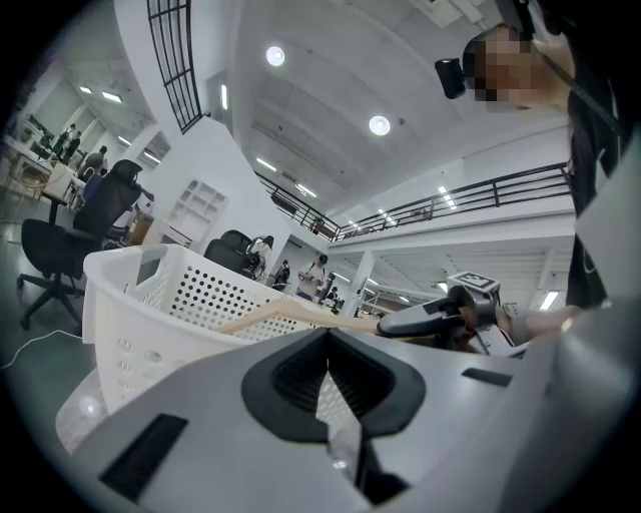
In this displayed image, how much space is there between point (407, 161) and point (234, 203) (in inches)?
205.47

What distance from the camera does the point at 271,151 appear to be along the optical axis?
6.34 m

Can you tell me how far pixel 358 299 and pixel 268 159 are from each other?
310.52 inches

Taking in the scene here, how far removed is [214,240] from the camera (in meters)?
1.10

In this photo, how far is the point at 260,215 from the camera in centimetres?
348.5

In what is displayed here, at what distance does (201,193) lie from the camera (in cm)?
273.1

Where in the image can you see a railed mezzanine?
(482, 195)

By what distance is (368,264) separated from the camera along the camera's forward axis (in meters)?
3.57

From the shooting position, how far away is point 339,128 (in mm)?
4248

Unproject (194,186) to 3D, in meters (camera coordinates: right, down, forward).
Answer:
(-2.890, -1.563, 2.646)

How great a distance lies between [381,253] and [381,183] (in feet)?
11.59

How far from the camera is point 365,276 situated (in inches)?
137.20

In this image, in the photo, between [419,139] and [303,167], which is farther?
[303,167]

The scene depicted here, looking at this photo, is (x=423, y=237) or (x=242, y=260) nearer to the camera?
(x=242, y=260)

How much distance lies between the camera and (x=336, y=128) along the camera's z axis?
14.049 ft

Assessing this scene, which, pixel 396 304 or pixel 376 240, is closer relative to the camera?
pixel 376 240

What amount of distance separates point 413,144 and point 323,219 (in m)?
4.38

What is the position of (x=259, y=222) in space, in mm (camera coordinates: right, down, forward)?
(-1520, -799, 3468)
